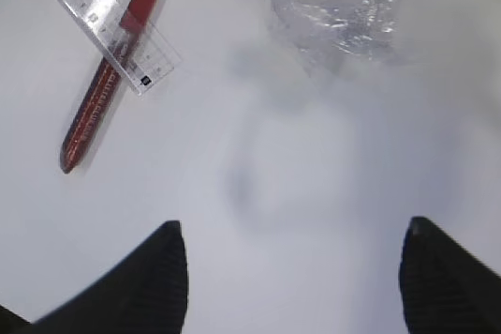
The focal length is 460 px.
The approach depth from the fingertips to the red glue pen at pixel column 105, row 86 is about 181 mm.
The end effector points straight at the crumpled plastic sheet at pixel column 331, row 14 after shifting 30 mm to the right and 20 mm up.
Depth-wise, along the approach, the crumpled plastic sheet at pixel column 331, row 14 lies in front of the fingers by 208 mm.
